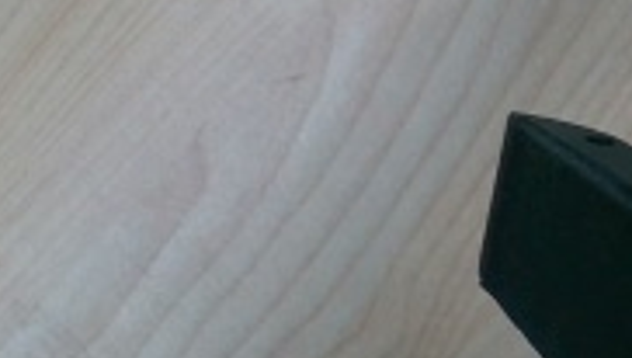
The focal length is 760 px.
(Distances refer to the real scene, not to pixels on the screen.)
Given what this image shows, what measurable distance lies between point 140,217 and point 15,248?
0.127 feet

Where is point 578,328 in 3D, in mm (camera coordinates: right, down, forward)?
(29, 17, 93)

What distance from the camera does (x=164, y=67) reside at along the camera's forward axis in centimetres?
21.1

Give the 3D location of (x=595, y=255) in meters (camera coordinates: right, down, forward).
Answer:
(0.030, 0.008, 0.090)

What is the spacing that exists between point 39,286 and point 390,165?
0.098 metres

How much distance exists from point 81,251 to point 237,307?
4.7cm

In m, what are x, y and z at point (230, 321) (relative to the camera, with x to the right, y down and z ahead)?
(-0.021, 0.035, 0.184)

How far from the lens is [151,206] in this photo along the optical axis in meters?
0.198

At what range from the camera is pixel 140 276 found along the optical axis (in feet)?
0.631

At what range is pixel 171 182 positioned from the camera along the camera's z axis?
19.9 centimetres

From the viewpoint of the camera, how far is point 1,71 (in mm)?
222

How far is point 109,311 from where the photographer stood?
19.0 centimetres

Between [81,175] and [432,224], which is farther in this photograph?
[81,175]

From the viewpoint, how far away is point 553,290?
96 millimetres

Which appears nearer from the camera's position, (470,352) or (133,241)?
(470,352)

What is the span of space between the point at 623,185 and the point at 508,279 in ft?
0.073

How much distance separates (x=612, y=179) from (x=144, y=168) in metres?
0.137

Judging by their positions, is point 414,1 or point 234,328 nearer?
point 234,328

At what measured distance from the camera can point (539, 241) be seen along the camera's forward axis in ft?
0.324

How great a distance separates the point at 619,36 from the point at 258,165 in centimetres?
8.9

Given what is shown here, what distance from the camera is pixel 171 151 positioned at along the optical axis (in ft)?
0.663
